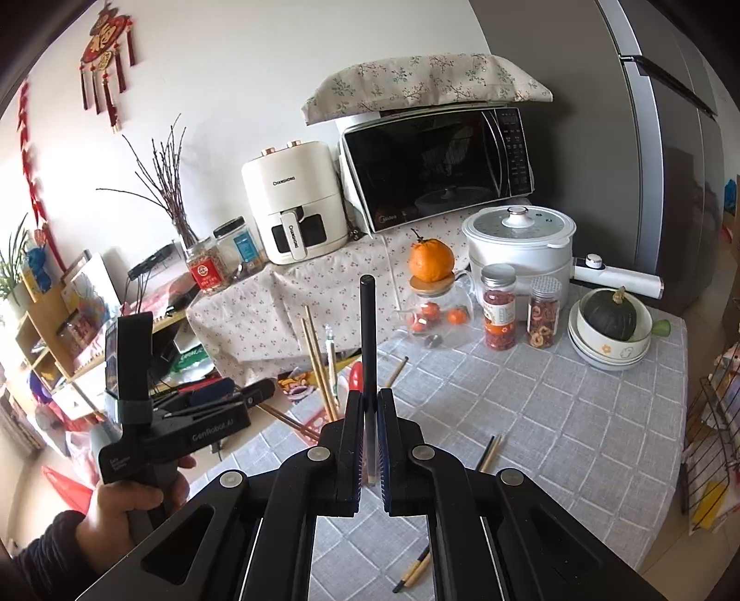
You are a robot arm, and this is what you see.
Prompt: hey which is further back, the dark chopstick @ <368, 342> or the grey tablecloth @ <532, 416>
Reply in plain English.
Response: I think the grey tablecloth.

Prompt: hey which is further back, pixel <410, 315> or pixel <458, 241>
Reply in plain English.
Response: I think pixel <458, 241>.

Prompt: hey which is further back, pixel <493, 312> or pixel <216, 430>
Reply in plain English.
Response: I think pixel <493, 312>.

